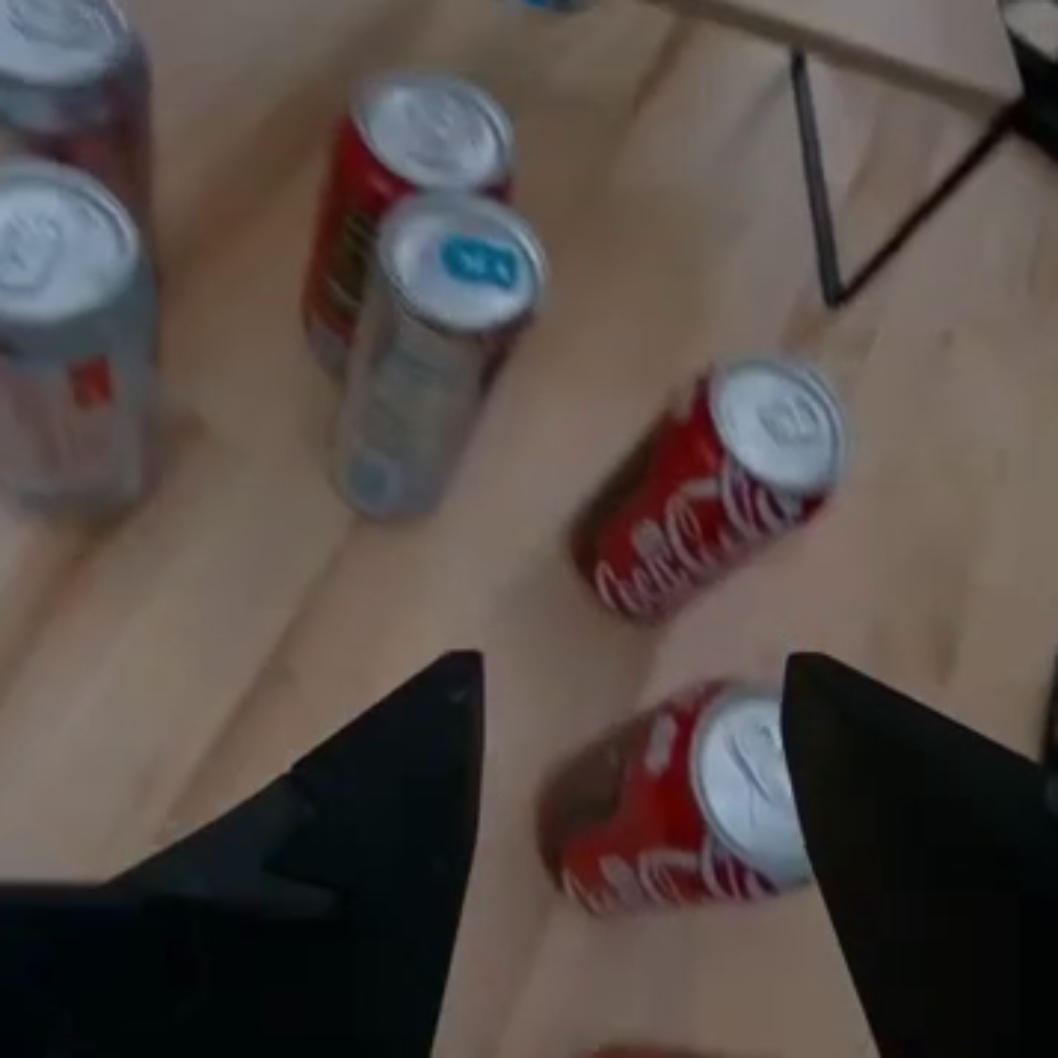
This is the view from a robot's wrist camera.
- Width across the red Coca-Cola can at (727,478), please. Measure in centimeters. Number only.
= 5.6
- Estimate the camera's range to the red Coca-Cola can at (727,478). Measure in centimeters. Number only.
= 31.6
